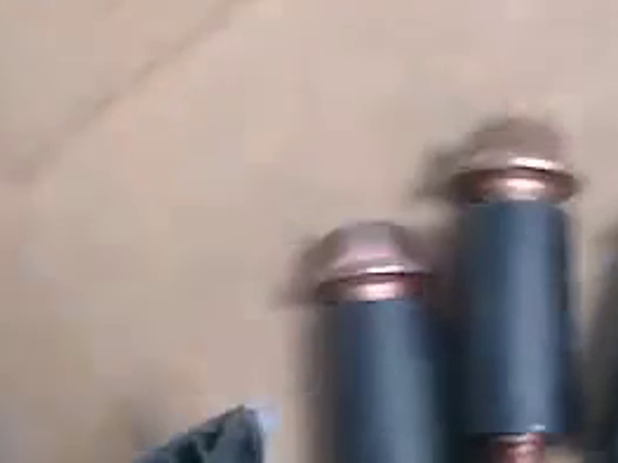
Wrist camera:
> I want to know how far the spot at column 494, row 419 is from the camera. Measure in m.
0.145
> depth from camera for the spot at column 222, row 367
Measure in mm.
176
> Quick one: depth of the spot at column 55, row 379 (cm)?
16.2
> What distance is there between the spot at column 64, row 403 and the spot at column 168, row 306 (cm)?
3.0
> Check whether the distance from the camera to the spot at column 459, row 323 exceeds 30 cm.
no
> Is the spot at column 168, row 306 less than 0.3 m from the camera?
yes
